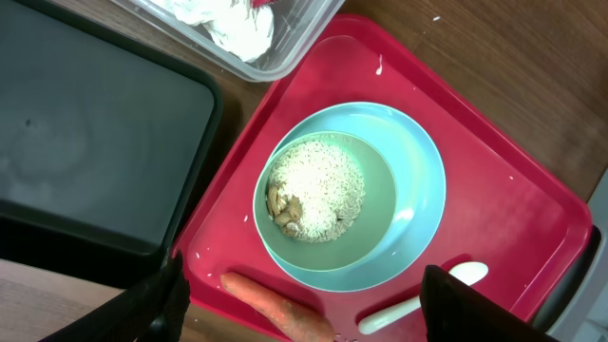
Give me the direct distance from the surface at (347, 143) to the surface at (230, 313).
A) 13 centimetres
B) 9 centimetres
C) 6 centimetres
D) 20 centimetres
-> D
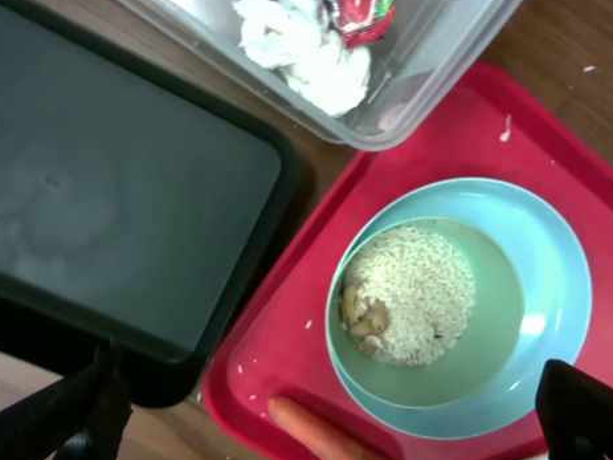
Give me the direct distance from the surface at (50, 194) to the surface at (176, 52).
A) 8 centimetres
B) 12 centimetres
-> B
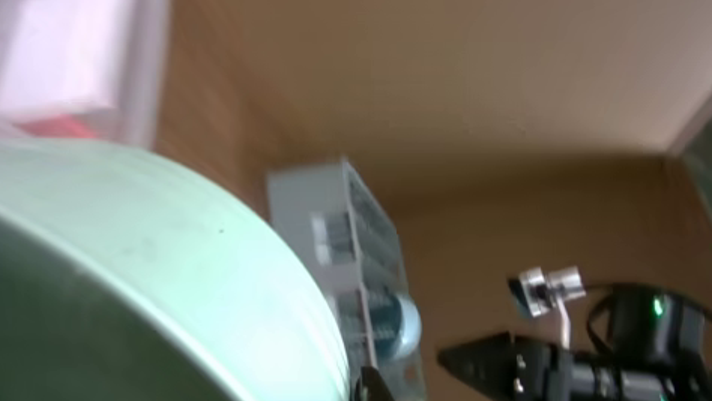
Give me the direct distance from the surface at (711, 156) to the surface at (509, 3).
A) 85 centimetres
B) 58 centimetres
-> B
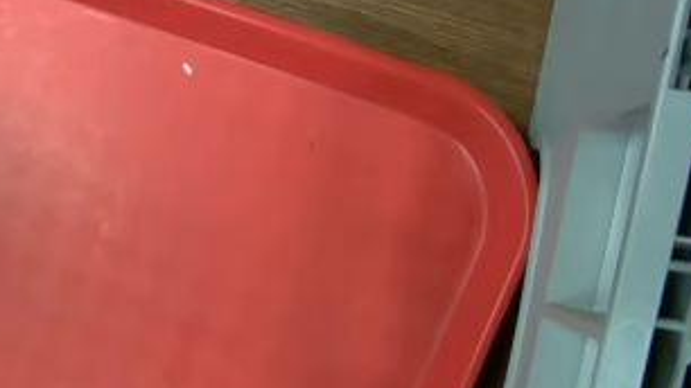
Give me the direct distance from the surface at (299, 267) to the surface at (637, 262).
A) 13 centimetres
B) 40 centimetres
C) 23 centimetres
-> A
